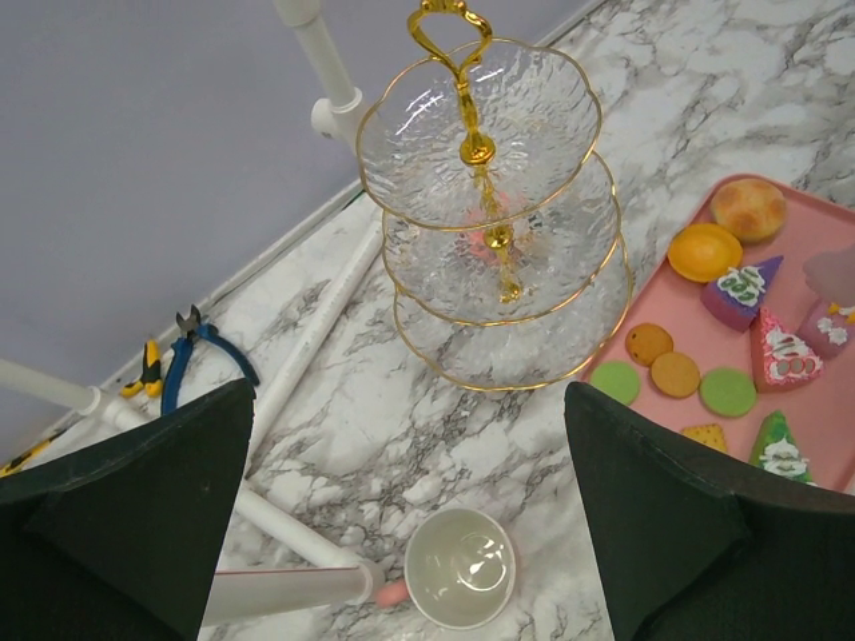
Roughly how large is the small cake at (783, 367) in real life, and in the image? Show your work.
Physical span ≈ 5.7 cm
Endpoints: (751, 335), (801, 385)
Span in pixels = √((801 − 751)² + (385 − 335)²) = 71 px
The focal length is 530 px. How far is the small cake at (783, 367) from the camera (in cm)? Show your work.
Depth = focal length × physical span ÷ span in pixels = 530 × 5.7 ÷ 71 = 42.5 cm
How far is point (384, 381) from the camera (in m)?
0.557
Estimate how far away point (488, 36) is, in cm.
27.0
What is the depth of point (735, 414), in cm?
45.2
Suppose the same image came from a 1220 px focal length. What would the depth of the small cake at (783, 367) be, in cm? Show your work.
Depth = focal length × physical span ÷ span in pixels = 1220 × 5.7 ÷ 71 = 97.9 cm
